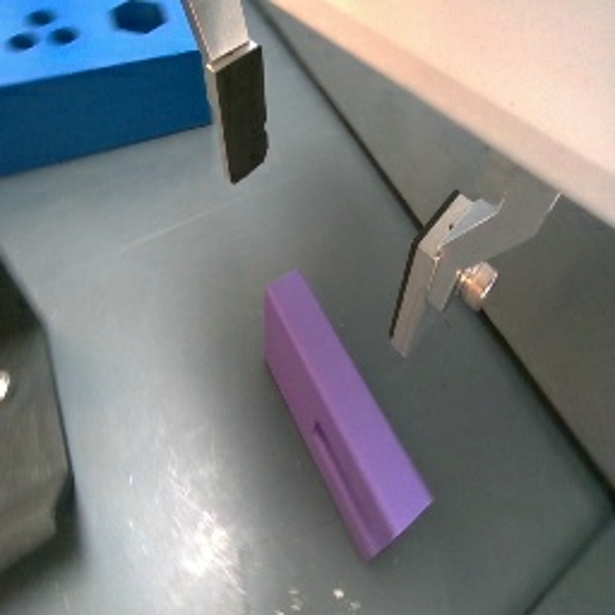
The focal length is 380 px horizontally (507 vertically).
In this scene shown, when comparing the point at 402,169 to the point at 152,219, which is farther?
the point at 402,169

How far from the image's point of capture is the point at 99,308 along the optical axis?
9.02 inches

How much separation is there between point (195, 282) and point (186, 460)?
8.8 cm

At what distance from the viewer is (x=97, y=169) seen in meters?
0.280

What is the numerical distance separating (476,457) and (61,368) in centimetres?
23.8

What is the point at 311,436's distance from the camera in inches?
7.52

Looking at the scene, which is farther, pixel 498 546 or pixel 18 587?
pixel 498 546

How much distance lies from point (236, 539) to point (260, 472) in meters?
0.027

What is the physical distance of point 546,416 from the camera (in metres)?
0.226

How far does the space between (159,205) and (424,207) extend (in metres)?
0.193

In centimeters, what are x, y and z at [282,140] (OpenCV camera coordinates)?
(-1.5, -10.6, 31.5)

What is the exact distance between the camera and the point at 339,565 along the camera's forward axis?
18.1cm

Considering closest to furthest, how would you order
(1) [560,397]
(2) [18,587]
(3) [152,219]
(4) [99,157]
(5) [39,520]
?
(5) [39,520], (2) [18,587], (1) [560,397], (3) [152,219], (4) [99,157]

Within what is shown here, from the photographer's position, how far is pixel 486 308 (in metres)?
0.246

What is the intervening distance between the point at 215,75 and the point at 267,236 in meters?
0.138

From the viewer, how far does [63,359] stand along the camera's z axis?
0.212m

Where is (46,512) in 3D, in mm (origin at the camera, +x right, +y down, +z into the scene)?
(-100, 61, 146)

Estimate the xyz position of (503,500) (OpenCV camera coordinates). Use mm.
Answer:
(110, 79, 202)

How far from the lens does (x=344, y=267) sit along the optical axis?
10.31 inches

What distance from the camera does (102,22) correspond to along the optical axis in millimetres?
276

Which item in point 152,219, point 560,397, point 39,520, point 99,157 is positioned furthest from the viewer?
point 99,157

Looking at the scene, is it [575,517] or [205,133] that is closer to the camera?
[575,517]

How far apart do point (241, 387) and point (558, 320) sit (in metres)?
0.190
